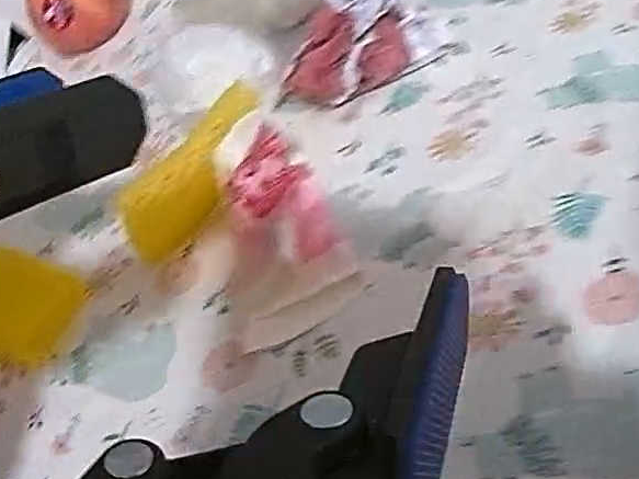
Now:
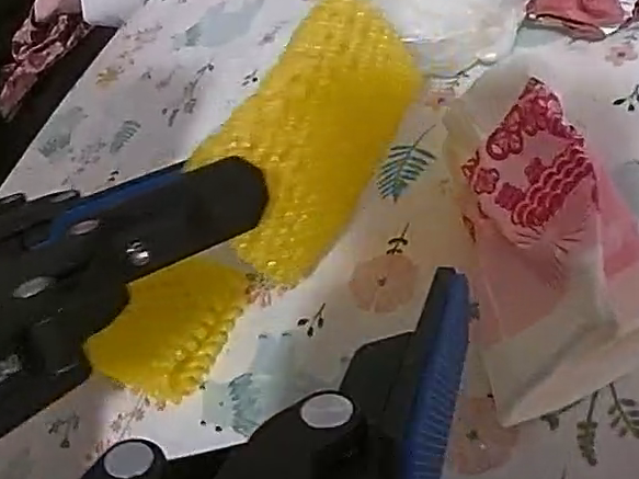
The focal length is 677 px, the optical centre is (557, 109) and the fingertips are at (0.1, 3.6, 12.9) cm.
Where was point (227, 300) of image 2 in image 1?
[68, 291]
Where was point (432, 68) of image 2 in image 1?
[215, 129]
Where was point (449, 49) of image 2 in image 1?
[226, 114]
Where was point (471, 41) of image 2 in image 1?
[241, 108]
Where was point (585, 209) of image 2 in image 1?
[289, 205]
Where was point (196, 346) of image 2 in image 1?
[46, 325]
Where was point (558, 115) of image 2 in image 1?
[283, 148]
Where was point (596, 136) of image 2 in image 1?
[324, 172]
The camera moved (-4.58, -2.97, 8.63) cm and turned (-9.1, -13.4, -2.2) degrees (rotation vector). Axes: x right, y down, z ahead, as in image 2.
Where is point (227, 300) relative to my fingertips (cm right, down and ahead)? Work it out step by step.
Match in image 1: (68, 291)
Lens distortion: too large to triangulate
Depth ≈ 19.5 cm
Right of the camera ≈ -10.7 cm
Down from the camera ≈ 6.2 cm
Offset = (right, down, depth) - fingertips = (-10.7, 6.2, 19.5) - (0.1, 3.6, 12.9) = (-10.8, 2.6, 6.6) cm
If I closed now, would that point be between the fingertips? no
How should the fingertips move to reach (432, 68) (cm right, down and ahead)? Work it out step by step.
Match in image 1: (215, 129)
Lens distortion: large, but it mostly cancels out here
With the camera's turn undone = (215, 129) rotated by (9.1, 13.4, 2.2) degrees = (395, 14)
Disparity in y = 14 - 68 = -54 px
Pixels from centre = 14 - 109 = -95 px
Depth = (focal length * move down - pixels from centre * move ahead) / disparity = (677 * (-2.97) - (-95) * 8.63) / (-54) = (-2010.69 - (-819.85)) / (-54) = -1190.84 / (-54) = 22.1 cm
Right of the camera = (x - centre x) * depth / focal length = (432 - 557) * 22.1 / 677 = -4.1 cm
Down from the camera = (y - centre y) * depth / focal length = (68 - 109) * 22.1 / 677 = -1.3 cm
Offset = (right, down, depth) - fingertips = (-4.1, -1.3, 22.1) - (0.1, 3.6, 12.9) = (-4.2, -4.9, 9.2) cm
If I closed now, would that point be between the fingertips? no
